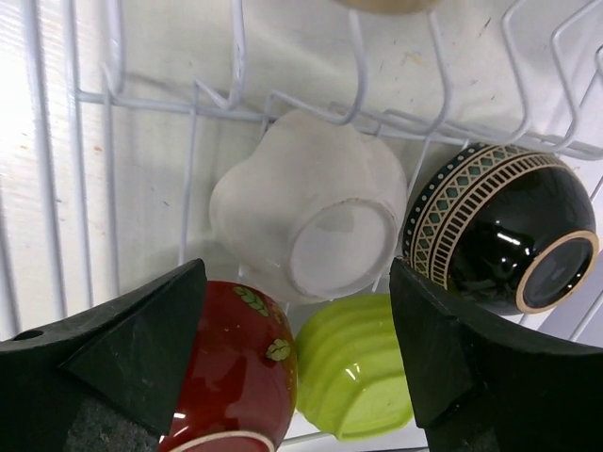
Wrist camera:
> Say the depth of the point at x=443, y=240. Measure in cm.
19.6 centimetres
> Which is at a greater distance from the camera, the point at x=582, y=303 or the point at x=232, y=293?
the point at x=582, y=303
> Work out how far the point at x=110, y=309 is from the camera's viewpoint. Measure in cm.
9.5 centimetres
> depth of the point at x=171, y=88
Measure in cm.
16.3 centimetres
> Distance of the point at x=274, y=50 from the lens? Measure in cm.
17.0 centimetres
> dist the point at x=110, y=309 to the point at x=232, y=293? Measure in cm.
9.0 centimetres
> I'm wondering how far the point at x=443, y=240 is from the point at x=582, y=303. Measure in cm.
30.0 centimetres
